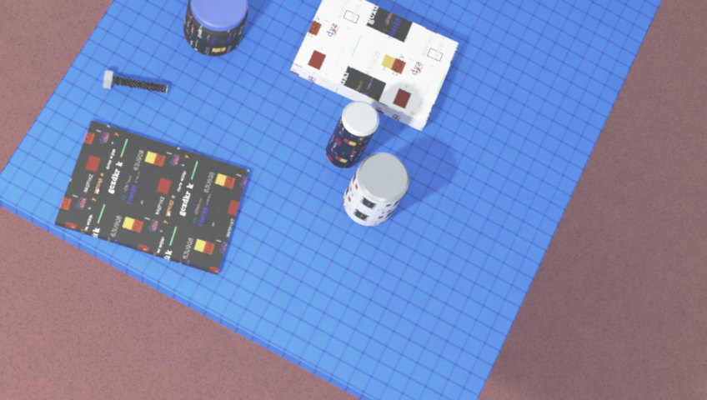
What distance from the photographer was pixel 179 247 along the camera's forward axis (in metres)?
2.052

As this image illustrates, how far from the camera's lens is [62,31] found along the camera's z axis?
287.4 centimetres

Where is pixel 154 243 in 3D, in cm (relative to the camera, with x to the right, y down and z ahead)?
(-27.6, 6.1, 204.7)

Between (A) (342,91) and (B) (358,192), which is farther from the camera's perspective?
(A) (342,91)

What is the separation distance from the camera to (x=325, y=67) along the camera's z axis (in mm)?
2176

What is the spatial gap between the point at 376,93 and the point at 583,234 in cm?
90.7

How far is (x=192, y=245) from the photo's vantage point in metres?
2.057

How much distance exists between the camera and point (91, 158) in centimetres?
207.1

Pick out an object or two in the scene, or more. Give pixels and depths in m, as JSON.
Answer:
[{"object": "can", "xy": [376, 189], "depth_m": 2.036}, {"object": "bolt", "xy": [132, 83], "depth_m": 2.117}]

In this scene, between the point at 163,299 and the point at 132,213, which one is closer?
the point at 132,213

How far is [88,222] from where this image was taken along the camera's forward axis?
203.9 cm

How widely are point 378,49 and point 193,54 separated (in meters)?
0.274

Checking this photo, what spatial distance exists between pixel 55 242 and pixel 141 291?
7.17 inches

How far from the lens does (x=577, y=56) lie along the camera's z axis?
7.551 ft

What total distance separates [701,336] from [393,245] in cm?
103.2

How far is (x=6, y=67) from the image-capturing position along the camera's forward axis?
282.5 cm

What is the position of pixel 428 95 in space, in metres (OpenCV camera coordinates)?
(0.111, -0.156, 2.193)
